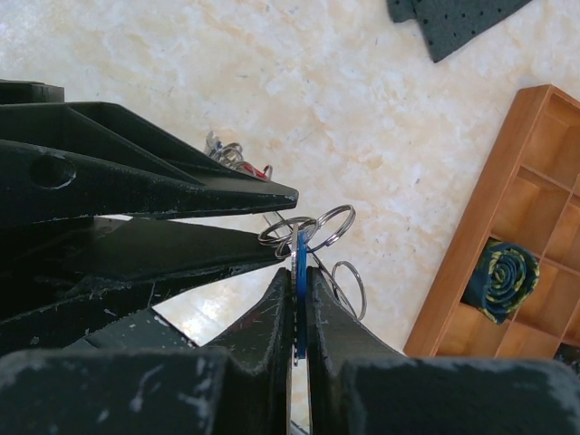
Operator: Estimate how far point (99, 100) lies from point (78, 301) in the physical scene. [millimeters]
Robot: 311mm
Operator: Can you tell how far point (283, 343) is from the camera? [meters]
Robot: 0.078m
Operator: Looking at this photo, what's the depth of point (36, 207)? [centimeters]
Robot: 9.3cm
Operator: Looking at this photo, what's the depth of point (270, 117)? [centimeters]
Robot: 39.9cm
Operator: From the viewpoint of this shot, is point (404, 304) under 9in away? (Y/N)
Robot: N
